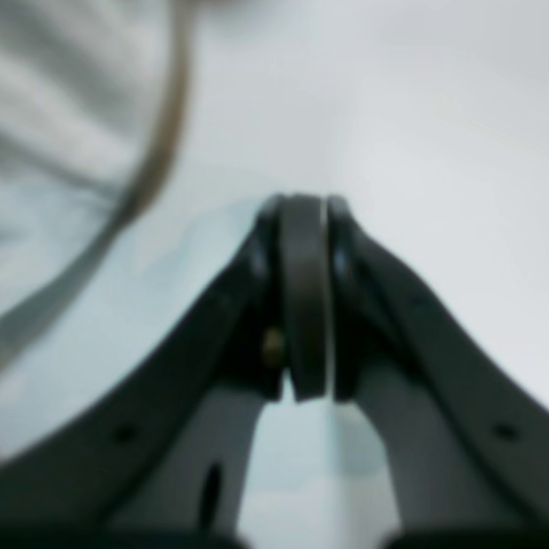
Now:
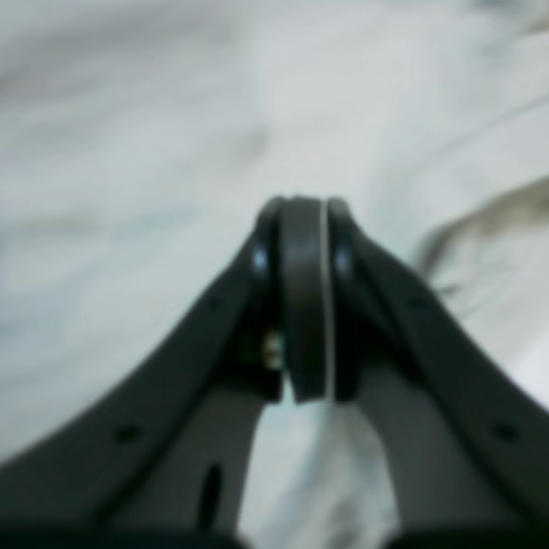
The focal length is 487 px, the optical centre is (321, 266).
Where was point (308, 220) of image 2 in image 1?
on the gripper
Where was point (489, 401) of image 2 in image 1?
on the gripper
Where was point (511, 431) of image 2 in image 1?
on the gripper
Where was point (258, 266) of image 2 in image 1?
on the gripper
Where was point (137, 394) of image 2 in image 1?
on the gripper
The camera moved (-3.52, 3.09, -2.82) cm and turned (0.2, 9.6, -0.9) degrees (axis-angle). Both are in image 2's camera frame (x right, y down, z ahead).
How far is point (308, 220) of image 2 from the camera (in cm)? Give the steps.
Same point in image 1: it moves with the camera, so can't triangulate
Depth ≈ 9.7 cm
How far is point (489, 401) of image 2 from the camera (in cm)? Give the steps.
Same point in image 1: it moves with the camera, so can't triangulate
Depth ≈ 6.3 cm
